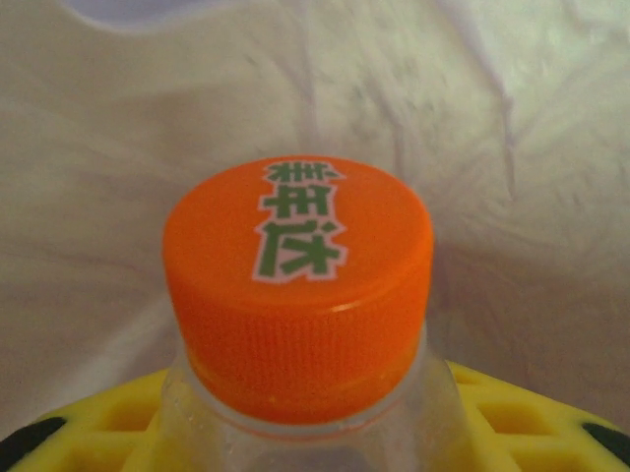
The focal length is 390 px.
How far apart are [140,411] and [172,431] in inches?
0.45

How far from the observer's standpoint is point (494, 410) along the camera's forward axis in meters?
0.07

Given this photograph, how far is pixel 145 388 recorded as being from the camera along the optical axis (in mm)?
68

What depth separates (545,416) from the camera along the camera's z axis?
0.06 m

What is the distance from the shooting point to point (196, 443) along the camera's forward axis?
0.184 ft

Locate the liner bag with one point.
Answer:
[513,147]

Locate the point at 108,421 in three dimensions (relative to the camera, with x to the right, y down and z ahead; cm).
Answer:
(-3.4, 3.0, 6.3)

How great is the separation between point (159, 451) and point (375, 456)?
31 mm

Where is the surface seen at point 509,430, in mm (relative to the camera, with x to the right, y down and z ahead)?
(33, 33, 65)

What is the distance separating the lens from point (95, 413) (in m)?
0.06

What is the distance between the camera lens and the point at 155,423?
0.06 metres

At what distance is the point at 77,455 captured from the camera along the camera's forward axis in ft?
0.18

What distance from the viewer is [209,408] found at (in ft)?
0.21

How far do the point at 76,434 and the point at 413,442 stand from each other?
0.168ft
